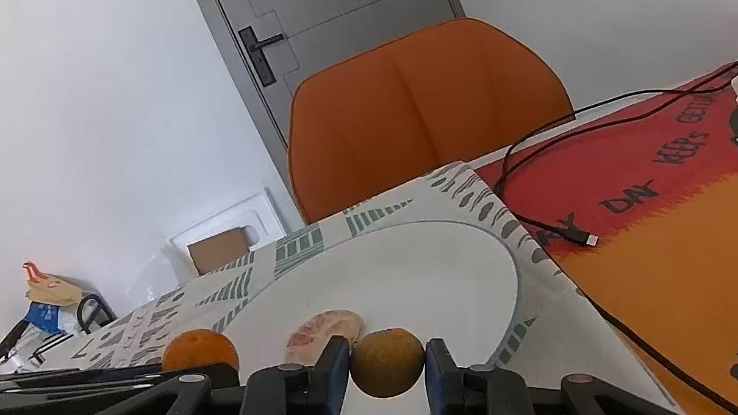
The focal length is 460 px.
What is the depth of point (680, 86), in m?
0.487
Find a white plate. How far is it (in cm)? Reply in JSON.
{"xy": [446, 280], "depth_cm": 28.8}
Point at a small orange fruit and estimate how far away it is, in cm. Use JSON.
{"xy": [202, 346], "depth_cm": 20.9}
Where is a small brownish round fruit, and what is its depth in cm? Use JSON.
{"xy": [385, 359], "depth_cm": 12.4}
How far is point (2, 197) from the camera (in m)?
1.484
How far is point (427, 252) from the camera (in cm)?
31.2
